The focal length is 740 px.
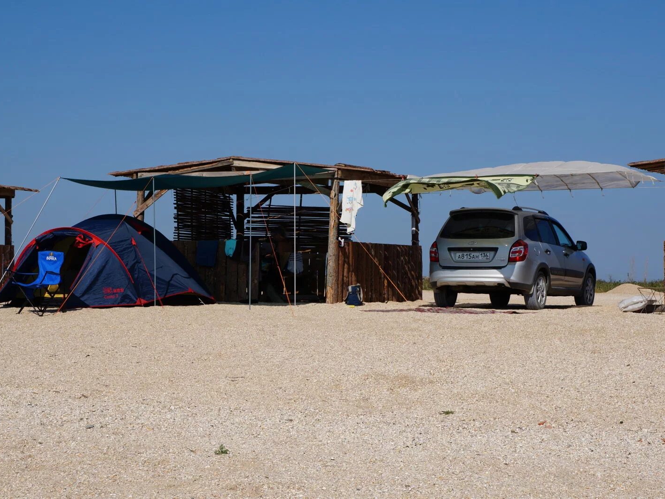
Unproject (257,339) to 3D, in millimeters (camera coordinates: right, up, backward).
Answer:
(-971, -1165, -9604)

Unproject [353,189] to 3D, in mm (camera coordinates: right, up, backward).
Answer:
(416, 1202, -14968)

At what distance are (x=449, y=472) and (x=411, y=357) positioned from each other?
4.00 m

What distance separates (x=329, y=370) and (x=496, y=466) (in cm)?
328

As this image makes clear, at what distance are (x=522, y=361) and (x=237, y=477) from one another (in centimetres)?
461

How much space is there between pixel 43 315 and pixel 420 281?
867 centimetres

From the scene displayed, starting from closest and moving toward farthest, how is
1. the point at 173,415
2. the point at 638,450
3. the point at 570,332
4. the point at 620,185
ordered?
the point at 638,450, the point at 173,415, the point at 570,332, the point at 620,185

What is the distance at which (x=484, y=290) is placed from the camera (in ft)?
42.2

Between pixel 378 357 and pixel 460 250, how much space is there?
4834 mm

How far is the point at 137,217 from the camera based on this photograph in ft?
53.7

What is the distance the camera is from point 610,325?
1013 cm

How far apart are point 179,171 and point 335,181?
3417 millimetres

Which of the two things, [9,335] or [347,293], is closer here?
[9,335]

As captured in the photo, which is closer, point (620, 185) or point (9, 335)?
point (9, 335)

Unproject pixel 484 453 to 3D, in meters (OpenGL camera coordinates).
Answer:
(0.98, -1.31, -4.79)

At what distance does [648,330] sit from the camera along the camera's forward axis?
32.0ft

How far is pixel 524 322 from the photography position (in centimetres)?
1067

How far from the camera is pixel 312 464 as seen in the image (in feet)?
14.8

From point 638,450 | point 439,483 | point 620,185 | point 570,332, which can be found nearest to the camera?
point 439,483

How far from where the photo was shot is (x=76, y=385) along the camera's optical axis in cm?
694

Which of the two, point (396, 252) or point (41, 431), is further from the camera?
point (396, 252)

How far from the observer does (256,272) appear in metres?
15.8

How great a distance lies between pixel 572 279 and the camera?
46.7 feet
